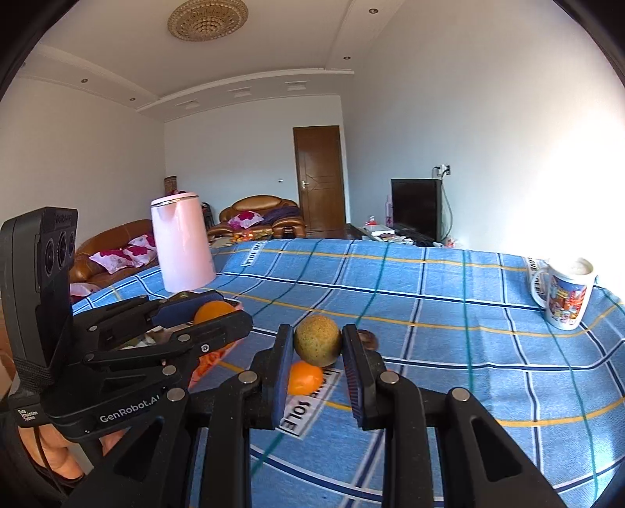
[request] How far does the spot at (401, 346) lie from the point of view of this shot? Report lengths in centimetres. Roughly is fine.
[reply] 27 centimetres
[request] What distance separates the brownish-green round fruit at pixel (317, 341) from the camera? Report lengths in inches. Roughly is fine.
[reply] 4 inches
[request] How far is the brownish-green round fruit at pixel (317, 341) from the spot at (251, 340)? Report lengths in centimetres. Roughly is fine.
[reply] 22 centimetres
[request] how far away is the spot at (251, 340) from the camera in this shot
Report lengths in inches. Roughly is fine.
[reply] 12 inches
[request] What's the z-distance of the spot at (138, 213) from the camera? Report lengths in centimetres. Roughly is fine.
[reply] 300 centimetres
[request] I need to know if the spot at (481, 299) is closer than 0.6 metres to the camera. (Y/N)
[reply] Y
